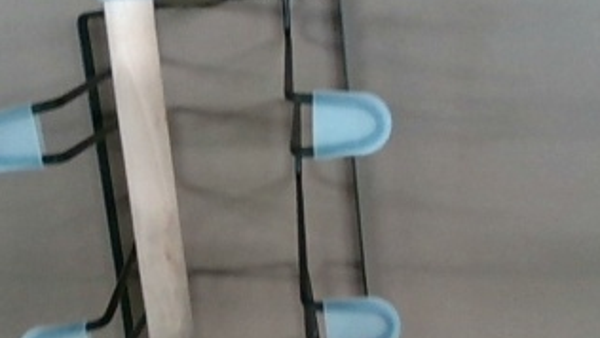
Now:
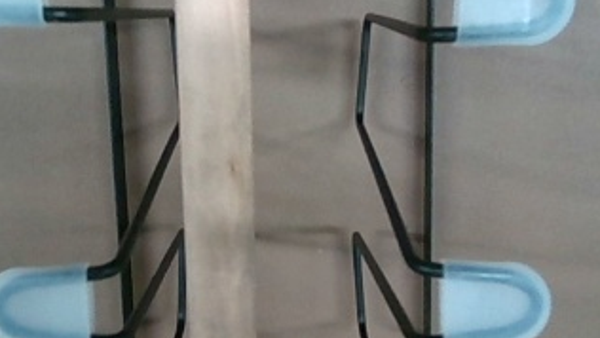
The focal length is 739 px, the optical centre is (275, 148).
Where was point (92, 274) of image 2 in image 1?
[89, 327]
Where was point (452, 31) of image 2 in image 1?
[310, 150]
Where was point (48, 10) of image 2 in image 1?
[45, 157]
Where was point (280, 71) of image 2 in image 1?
[235, 141]
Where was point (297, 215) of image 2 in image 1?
[258, 254]
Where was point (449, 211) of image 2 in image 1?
[379, 243]
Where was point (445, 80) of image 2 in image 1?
hidden
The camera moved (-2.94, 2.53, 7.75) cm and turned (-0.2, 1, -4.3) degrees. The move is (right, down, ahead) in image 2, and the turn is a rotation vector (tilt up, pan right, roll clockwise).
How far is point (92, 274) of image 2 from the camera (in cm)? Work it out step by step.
Same point in image 1: (89, 327)
Lens distortion: small
Corrected for the turn = (89, 327) rotated by (0.2, -1, 4.3) degrees = (63, 310)
Parallax in y = 310 - 274 = 36 px
Pixels from centre = 310 - 148 = 162 px
Depth = (focal length · move down - pixels from centre · move ahead) / parallax = (739 · 2.53 - 162 · 7.75) / 36 = (1869.67 - 1255.5) / 36 = 614.17 / 36 = 17.1 cm
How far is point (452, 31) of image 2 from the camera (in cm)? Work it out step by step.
Same point in image 1: (310, 150)
Lens distortion: small
Corrected for the turn = (310, 150) rotated by (0.2, -1, 4.3) degrees = (297, 150)
Parallax in x = 297 - 452 = -155 px
Pixels from centre = 297 - 275 = 22 px
Depth = (focal length · move right - pixels from centre · move ahead) / parallax = (739 · (-2.94) - 22 · 7.75) / (-155) = (-2172.66 - 170.5) / (-155) = -2343.16 / (-155) = 15.1 cm
